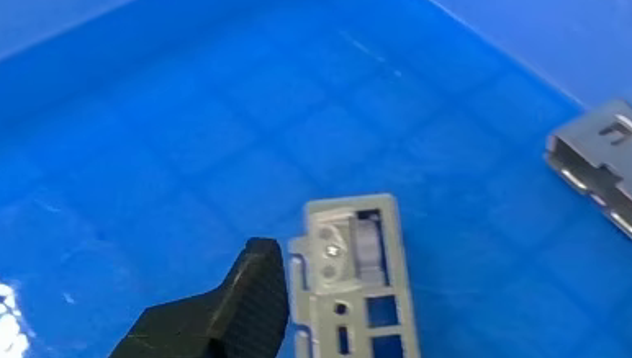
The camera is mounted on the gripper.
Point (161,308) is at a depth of 135 millimetres.
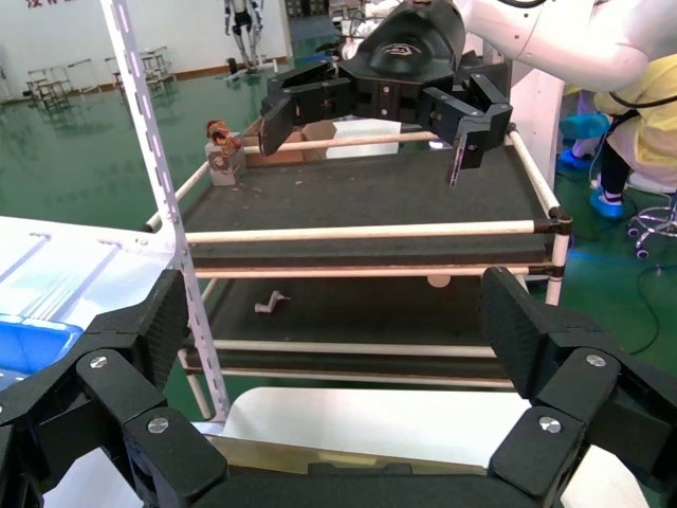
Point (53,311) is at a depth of 538 millimetres.
